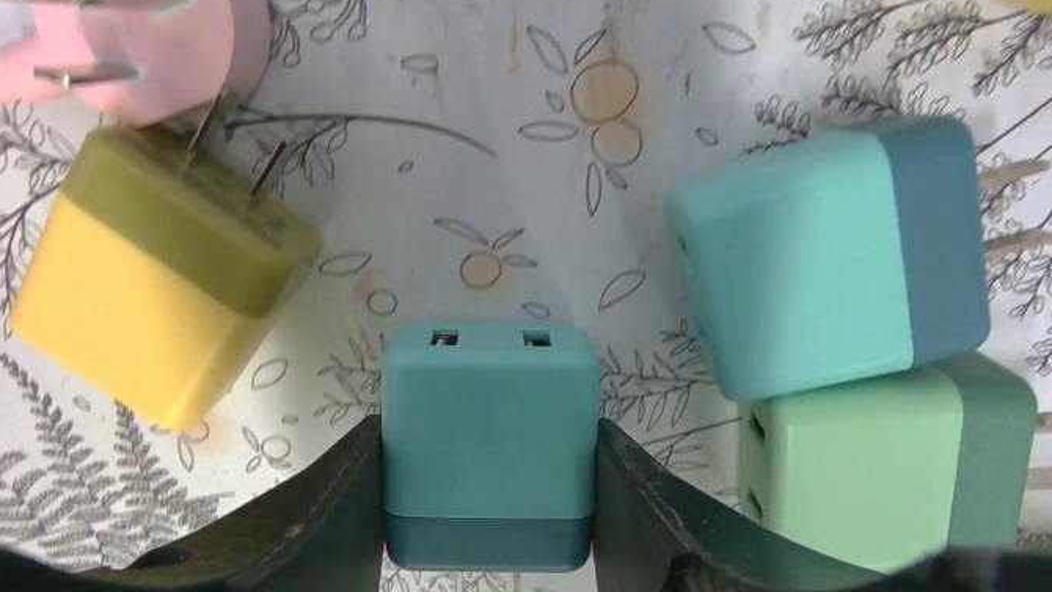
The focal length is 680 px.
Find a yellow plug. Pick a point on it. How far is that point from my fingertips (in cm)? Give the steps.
Where the fingertips would meet: pixel (489, 432), depth: about 14.9 cm
Yellow plug: pixel (159, 280), depth: about 11.8 cm
Ahead = object depth - fingertip depth = 11.8 - 14.9 = -3.1 cm
Right of the fingertips: about -5.8 cm
Down from the fingertips: about -3.0 cm
Total distance = sqrt(ahead^2 + right^2 + down^2) = sqrt((-3.1)^2 + (-5.8)^2 + (-3.0)^2) = 7.2 cm
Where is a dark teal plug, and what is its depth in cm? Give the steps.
Location: (489, 421)
Opposite edges: (490, 324), (490, 570)
Size in pixels = 570 - 324 = 246 px
Physical size: about 4.8 cm
Distance = focal length * physical size / size in pixels = 680 * 4.8 / 246 = 13.3 cm
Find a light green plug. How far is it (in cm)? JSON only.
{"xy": [889, 459], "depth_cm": 12.2}
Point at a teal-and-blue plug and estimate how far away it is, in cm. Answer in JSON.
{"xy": [826, 253], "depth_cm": 10.8}
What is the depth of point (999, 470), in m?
0.121
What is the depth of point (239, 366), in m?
0.130
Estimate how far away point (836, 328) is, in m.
0.112
